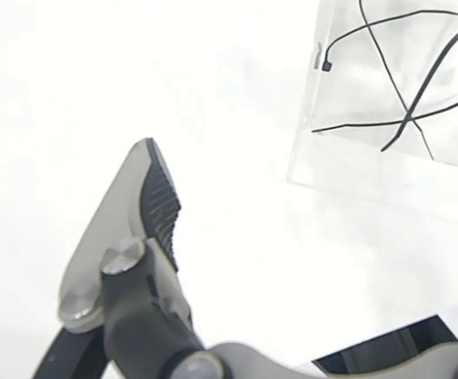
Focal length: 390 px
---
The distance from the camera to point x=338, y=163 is 8.3in.
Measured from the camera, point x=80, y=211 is 12.0in away.
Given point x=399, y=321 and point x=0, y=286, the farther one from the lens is point x=0, y=286.
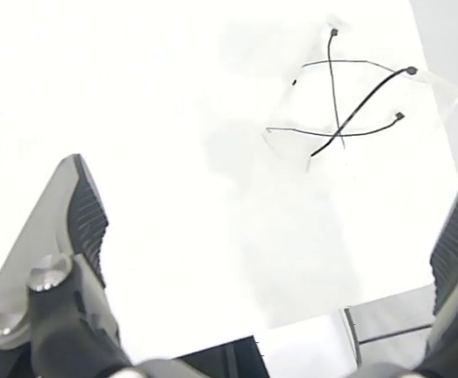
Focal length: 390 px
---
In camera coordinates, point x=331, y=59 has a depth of 9.8in.
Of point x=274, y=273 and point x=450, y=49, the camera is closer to point x=274, y=273.
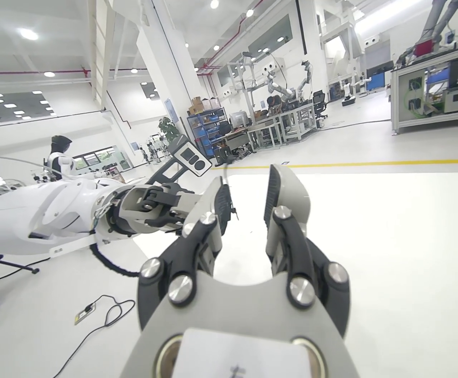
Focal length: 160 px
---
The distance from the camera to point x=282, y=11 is 212.3in.
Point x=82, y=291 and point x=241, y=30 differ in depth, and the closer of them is point x=82, y=291.
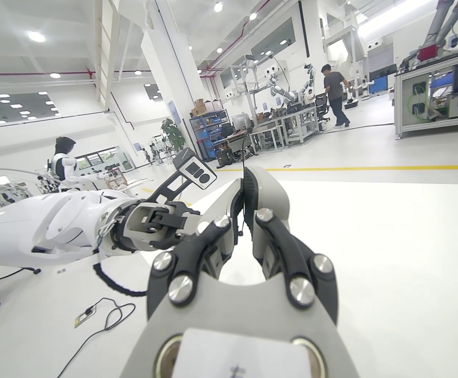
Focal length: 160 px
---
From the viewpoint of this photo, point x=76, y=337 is 42.0in away.
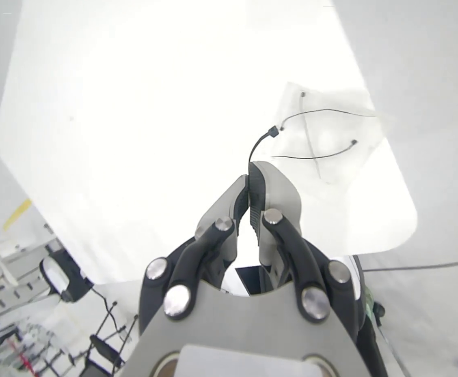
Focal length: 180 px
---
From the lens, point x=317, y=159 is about 7.8in away.
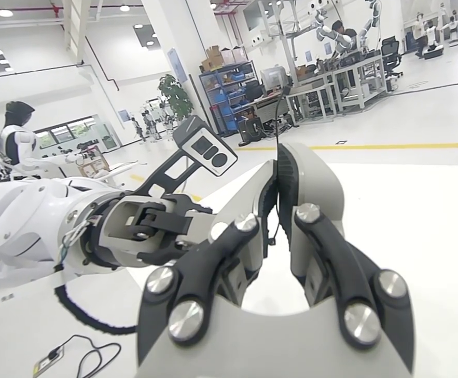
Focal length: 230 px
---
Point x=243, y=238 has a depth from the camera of 3.4in.
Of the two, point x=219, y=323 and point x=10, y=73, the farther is point x=10, y=73.
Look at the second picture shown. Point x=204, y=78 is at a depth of 10.5in.
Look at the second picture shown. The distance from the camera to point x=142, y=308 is 13.9in.
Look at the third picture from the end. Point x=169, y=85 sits 166.4in from the camera.
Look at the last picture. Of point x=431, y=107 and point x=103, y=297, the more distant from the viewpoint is point x=431, y=107.
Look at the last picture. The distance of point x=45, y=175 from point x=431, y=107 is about 176.2in.
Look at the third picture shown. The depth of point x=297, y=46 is 219.1in.
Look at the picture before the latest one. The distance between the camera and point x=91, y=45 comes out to 11.4in.
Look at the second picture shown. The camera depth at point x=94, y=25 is 10.4in.
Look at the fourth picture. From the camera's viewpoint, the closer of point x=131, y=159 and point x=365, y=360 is point x=365, y=360.
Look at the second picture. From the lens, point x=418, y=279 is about 11.9in away.
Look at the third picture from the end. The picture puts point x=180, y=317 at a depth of 2.1in.
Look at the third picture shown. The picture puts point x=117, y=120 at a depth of 240.5in.
